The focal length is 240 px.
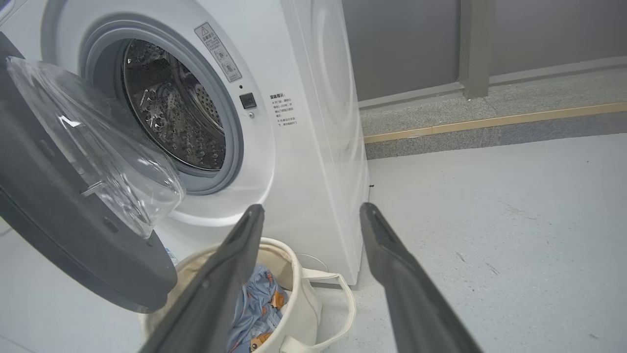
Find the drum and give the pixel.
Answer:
(171, 113)

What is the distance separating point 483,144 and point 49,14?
1.242 metres

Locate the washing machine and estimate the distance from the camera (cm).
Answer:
(303, 161), 39.4 cm

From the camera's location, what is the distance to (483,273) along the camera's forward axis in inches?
21.37

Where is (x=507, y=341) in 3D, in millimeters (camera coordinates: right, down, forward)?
(365, 308, 424)

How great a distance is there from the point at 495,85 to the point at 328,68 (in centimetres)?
106.1

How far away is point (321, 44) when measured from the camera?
1.354 feet

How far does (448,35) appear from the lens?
100.2 cm

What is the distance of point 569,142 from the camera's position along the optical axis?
824 millimetres

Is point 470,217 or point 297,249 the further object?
point 470,217

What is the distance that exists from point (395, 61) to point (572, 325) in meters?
1.055

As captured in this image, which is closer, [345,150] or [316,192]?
[316,192]

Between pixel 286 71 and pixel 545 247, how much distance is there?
0.711m

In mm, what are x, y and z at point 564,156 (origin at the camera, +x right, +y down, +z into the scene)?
(864, -64, 781)

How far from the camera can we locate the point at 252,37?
30.5 centimetres

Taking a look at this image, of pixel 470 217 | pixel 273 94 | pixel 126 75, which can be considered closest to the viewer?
pixel 273 94

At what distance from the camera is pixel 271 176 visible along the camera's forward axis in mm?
435

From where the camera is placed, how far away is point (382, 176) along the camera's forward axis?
37.44 inches

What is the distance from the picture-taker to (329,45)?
469 mm
